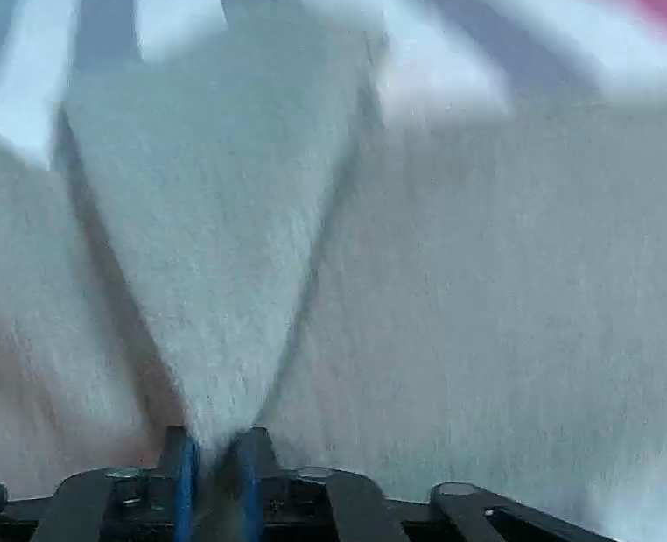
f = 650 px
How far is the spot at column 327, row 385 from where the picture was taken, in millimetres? 168 millimetres
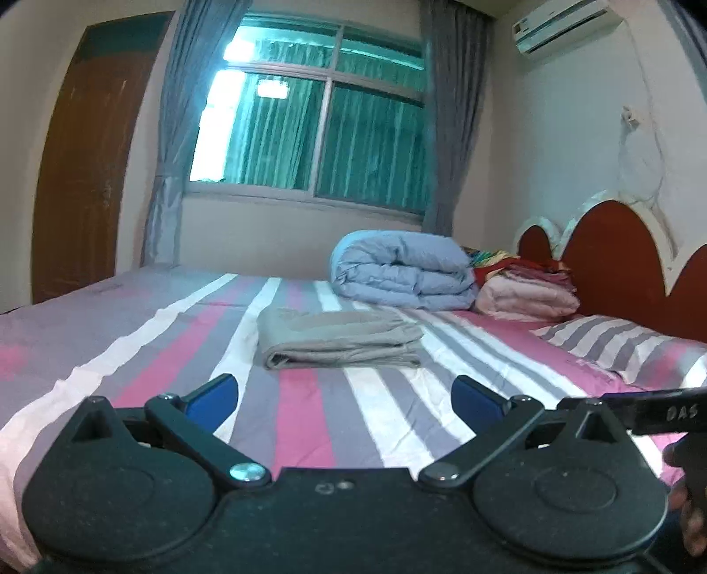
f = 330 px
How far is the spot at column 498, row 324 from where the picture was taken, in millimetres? 1084 millimetres
